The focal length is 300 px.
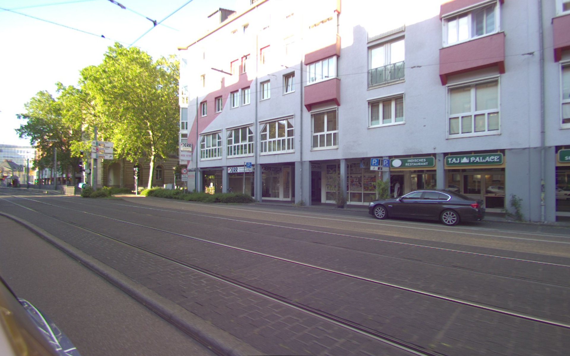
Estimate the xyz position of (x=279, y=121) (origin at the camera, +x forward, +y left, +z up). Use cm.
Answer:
(2226, 11, 408)

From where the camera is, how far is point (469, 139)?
45.9 ft

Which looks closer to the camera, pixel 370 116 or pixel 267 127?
pixel 370 116

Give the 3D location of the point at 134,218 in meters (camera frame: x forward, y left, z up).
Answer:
(12.29, 6.06, -1.66)

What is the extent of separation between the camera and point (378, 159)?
16.4 m

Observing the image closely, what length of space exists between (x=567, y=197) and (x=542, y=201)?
3048 millimetres

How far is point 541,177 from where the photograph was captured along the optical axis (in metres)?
12.3

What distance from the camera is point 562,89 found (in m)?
11.9

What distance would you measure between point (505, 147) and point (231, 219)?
1232cm

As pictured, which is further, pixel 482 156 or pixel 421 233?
pixel 482 156

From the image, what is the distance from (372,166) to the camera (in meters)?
16.7

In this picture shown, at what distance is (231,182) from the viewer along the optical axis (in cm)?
3238

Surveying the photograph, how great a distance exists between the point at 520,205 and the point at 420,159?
458 cm

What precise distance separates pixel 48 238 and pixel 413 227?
11.7 m

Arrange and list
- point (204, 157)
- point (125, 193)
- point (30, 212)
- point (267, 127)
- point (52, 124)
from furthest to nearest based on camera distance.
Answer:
point (52, 124) > point (125, 193) > point (204, 157) > point (267, 127) > point (30, 212)

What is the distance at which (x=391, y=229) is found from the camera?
10.5m

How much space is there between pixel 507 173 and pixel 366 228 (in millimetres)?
7562

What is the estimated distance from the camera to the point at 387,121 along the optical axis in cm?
1699

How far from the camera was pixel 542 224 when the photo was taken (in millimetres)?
12178

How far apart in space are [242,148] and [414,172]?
1394 centimetres

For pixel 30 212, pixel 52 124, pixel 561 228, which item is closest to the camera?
pixel 561 228

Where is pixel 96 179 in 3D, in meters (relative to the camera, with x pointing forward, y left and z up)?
(50.58, 31.51, -0.46)
